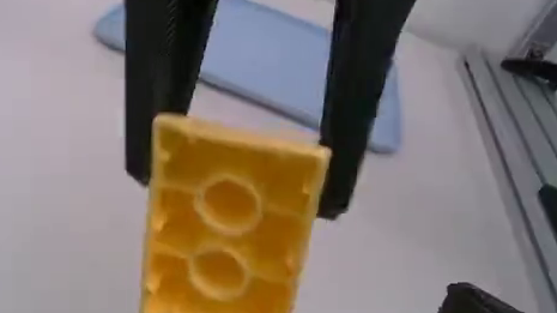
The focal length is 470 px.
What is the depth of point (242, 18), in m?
0.70
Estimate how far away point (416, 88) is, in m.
0.69
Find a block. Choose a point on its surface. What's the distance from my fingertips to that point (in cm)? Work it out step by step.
Where the fingertips would meet: pixel (216, 311), depth ≈ 9.5 cm
Block: pixel (234, 193), depth ≈ 8.6 cm
Forward = object depth − fingertip depth = 8.6 − 9.5 = -0.9 cm
Right of the fingertips ≈ 0.3 cm
Down from the fingertips ≈ -2.5 cm
Distance = √(forward² + right² + down²) = √((-0.9)² + 0.3² + (-2.5)²) = 2.7 cm
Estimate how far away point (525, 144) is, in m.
0.57
